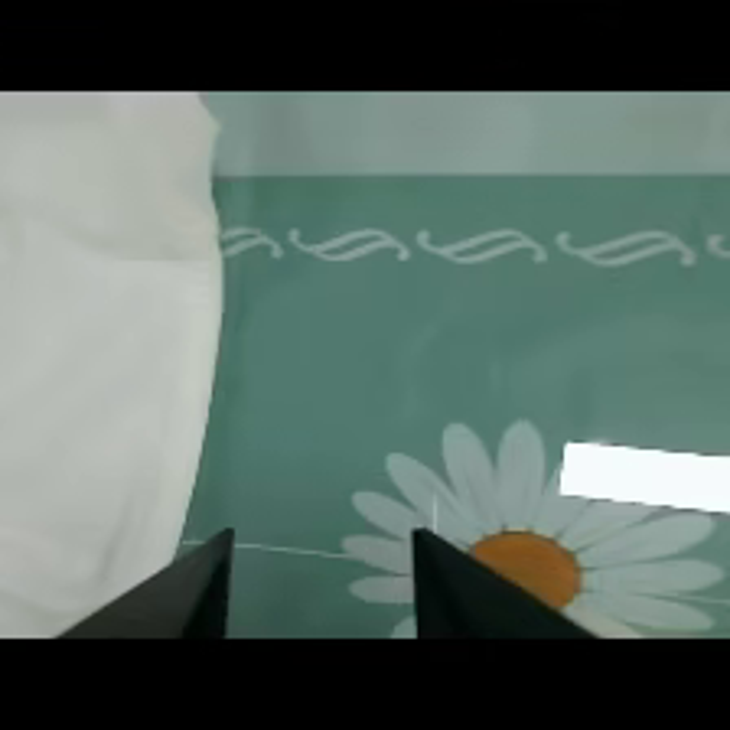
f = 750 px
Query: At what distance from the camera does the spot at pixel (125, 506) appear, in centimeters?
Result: 28.1
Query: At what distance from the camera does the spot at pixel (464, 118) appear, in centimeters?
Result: 18.8
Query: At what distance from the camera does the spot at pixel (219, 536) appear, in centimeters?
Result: 18.8
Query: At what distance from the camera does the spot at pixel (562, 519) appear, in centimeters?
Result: 24.2
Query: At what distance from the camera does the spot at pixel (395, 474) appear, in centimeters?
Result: 24.8
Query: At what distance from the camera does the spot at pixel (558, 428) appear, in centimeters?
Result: 22.6
